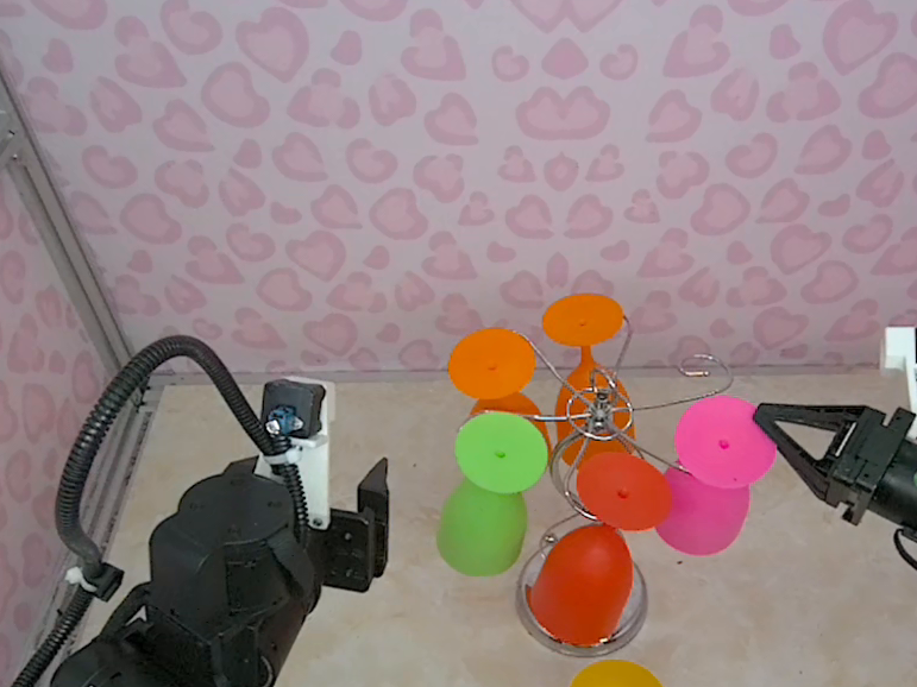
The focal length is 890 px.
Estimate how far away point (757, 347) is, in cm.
124.2
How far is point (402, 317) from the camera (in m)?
1.188
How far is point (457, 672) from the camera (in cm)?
95.1
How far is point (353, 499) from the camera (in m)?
1.096
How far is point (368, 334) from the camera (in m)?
1.213
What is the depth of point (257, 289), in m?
1.152
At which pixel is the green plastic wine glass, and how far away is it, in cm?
(500, 455), 71.2 cm
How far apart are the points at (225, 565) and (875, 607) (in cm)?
80.7
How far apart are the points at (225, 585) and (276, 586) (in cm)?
2.9
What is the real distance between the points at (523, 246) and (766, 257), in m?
0.309
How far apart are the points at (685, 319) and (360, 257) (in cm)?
43.8
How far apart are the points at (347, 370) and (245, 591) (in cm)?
83.4
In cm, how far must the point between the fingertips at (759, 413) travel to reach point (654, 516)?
11.3
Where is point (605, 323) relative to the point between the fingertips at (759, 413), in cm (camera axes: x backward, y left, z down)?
-14.2, 10.1, -8.8
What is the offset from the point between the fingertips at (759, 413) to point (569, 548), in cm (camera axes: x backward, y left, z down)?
-9.0, 13.8, 11.2
